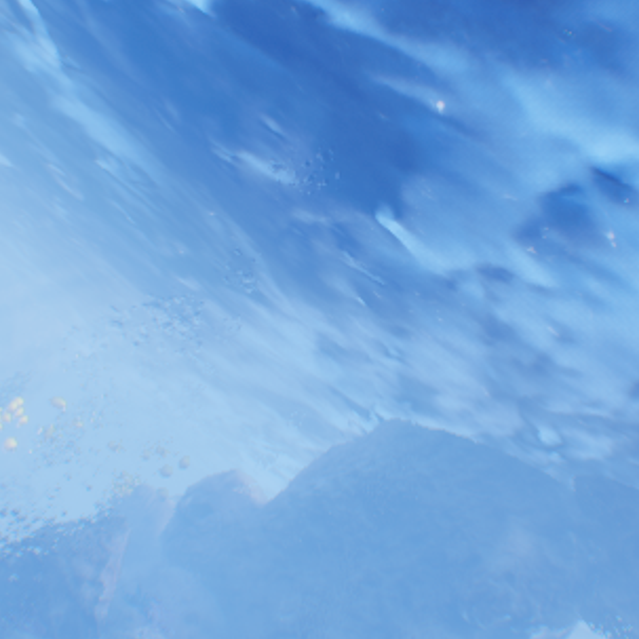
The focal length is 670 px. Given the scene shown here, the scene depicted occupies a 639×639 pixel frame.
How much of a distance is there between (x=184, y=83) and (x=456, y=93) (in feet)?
22.2

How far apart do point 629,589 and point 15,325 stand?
43.6m

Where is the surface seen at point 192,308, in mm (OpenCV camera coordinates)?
(-5212, -564, 28625)

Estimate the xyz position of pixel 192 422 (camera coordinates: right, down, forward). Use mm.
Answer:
(-10423, 8368, 58318)

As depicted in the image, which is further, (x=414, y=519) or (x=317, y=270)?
(x=414, y=519)

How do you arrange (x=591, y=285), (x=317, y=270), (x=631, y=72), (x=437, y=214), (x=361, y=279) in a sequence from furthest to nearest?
1. (x=317, y=270)
2. (x=361, y=279)
3. (x=437, y=214)
4. (x=591, y=285)
5. (x=631, y=72)

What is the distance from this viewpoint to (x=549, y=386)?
15724 millimetres

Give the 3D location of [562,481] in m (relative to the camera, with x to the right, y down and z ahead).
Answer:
(7.23, 4.72, 20.17)

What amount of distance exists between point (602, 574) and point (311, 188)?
1314cm

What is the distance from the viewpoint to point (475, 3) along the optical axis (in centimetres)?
824

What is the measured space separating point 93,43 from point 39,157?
1031 cm

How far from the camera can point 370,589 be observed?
21.4 meters

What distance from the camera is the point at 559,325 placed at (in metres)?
13.3

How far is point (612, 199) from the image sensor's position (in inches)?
380

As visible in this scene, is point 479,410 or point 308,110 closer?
point 308,110

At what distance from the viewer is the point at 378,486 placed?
22417mm

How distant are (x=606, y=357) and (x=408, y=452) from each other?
10286mm

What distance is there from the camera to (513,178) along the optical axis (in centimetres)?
1055

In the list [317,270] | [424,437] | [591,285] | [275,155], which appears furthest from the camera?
[424,437]

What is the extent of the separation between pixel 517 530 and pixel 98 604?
466 inches

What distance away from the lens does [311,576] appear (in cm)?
2229

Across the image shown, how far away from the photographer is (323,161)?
44.0 ft

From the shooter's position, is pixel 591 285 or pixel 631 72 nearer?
pixel 631 72
